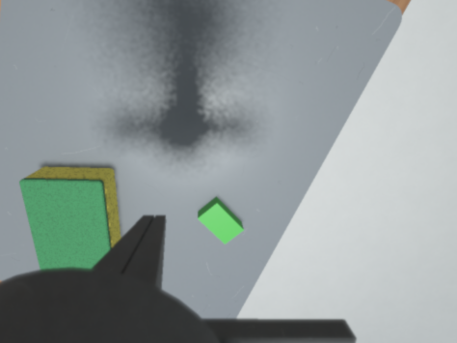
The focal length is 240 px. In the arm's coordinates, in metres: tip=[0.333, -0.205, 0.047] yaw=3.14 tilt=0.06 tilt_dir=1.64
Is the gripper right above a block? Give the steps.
Block: pixel (220, 220)
Where the gripper would land: (176, 155)
Error right in the picture ≈ 0.045 m
Error up in the picture ≈ -0.065 m
Picture right, in the arm's axes = (cos(yaw), sin(yaw)) = (cos(3.14), sin(3.14)) = (-1.000, 0.002)
Picture up, in the arm's axes = (-sin(yaw), cos(yaw)) = (-0.002, -1.000)
Move = error right * picture right + error up * picture up = 0.045 * (-1.000, 0.002) + (-0.065) * (-0.002, -1.000) = (-0.045, 0.065) m
New position = tip + move = (0.333, -0.205) + (-0.045, 0.065) = (0.288, -0.140) m
Distance to move = sqrt((-0.045)^2 + 0.065^2) = 0.079 m
Lined up (within 0.02 m)? 0.079 >= 0.02, so no
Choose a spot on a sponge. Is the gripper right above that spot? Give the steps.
Sponge: pixel (71, 214)
Where the gripper would land: (176, 155)
Error right in the picture ≈ -0.094 m
Error up in the picture ≈ -0.047 m
Picture right, in the arm's axes = (cos(yaw), sin(yaw)) = (cos(3.14), sin(3.14)) = (-1.000, 0.002)
Picture up, in the arm's axes = (-sin(yaw), cos(yaw)) = (-0.002, -1.000)
Move = error right * picture right + error up * picture up = -0.094 * (-1.000, 0.002) + (-0.047) * (-0.002, -1.000) = (0.094, 0.047) m
New position = tip + move = (0.333, -0.205) + (0.094, 0.047) = (0.427, -0.158) m
Distance to move = sqrt(0.094^2 + 0.047^2) = 0.105 m
Lined up (within 0.02 m)? 0.105 >= 0.02, so no
